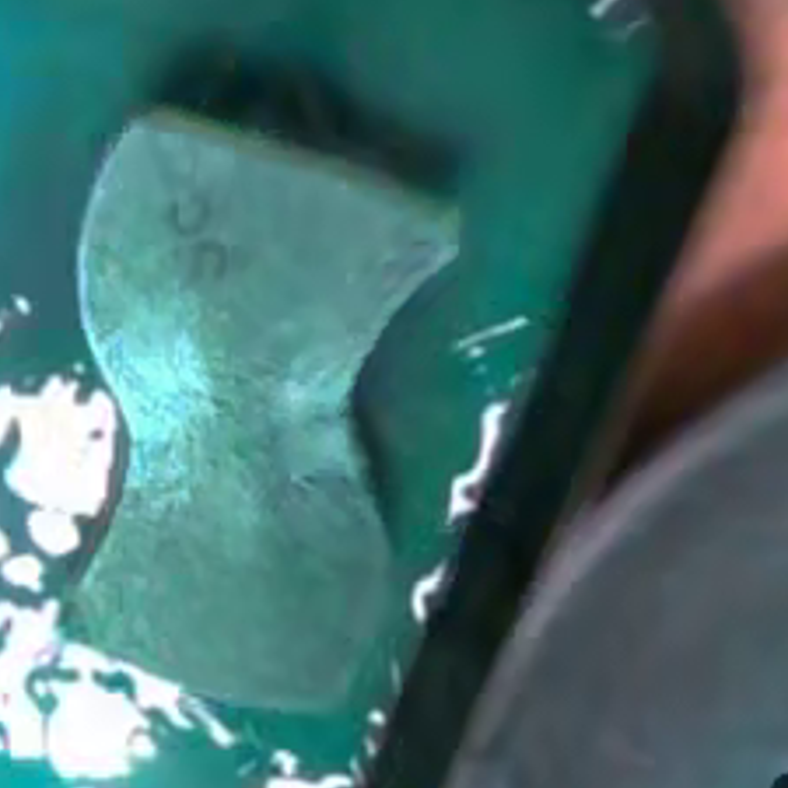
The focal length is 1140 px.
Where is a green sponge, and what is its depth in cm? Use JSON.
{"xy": [257, 250], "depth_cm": 21.8}
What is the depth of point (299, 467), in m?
0.236
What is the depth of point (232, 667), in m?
0.249
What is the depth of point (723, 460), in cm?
26.7
